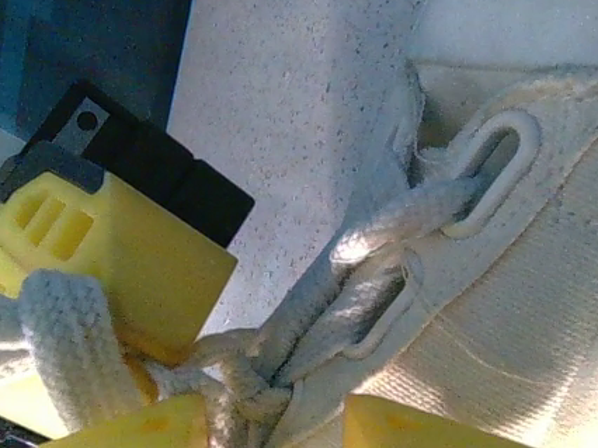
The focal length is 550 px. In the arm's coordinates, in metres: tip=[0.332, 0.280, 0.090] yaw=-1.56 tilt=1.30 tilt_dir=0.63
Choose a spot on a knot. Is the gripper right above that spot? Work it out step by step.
Knot: at (236, 402)
Spot straight below the gripper: (274, 421)
Gap right in the picture ≈ -0.014 m
Gap up in the picture ≈ 0.005 m
Picture right, in the arm's axes = (cos(yaw), sin(yaw)) = (cos(-1.56), sin(-1.56)) = (0.011, -1.000)
Picture up, in the arm's axes = (-sin(yaw), cos(yaw)) = (1.000, 0.011)
Move = gap right · picture right + gap up · picture up = -0.014 · (0.011, -1.000) + 0.005 · (1.000, 0.011) = (0.005, 0.014) m
New position = tip + move = (0.332, 0.280) + (0.005, 0.014) = (0.337, 0.294) m
Distance to move = √(0.005² + 0.014²) = 0.015 m
Lined up (within 0.02 m)? 0.015 < 0.02, so yes
